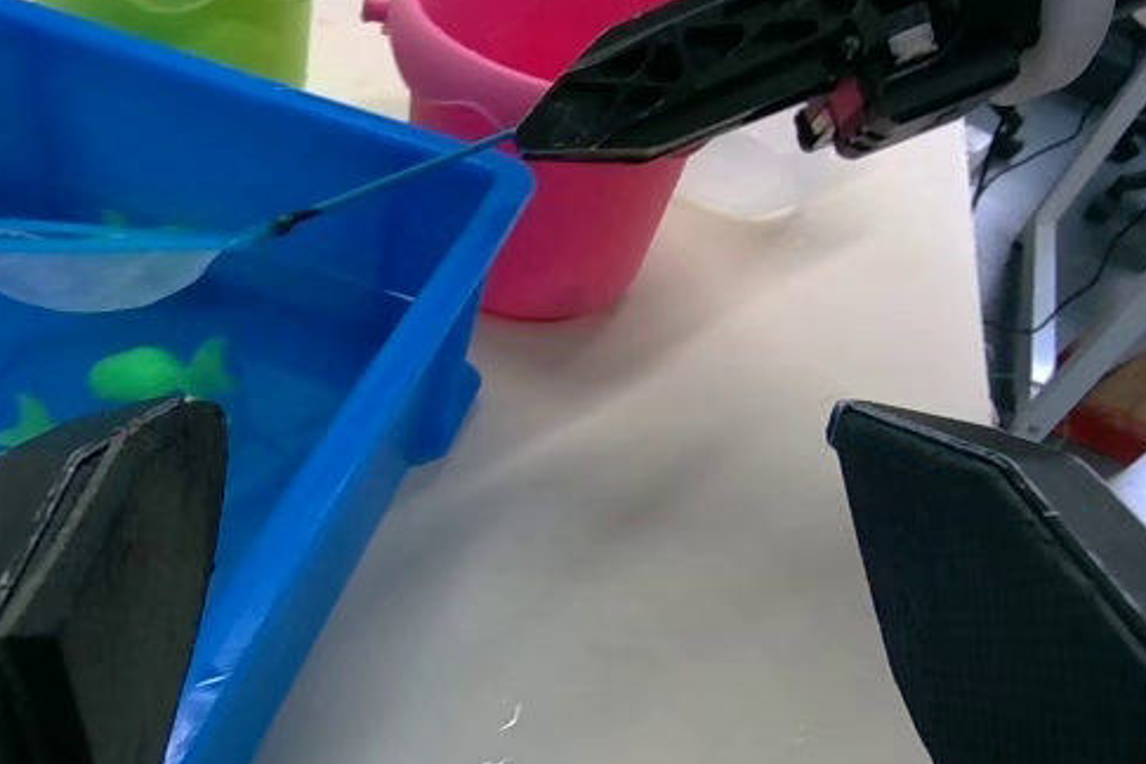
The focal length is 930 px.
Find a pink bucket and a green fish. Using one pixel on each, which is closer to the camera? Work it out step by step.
Pink bucket: at (486, 24), depth ≈ 31.6 cm
Green fish: at (140, 373), depth ≈ 26.0 cm
Comparison: 26.0 < 31.6
Closer to the camera: green fish
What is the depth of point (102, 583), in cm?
6.4
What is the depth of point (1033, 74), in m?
0.177
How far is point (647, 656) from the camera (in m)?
0.245
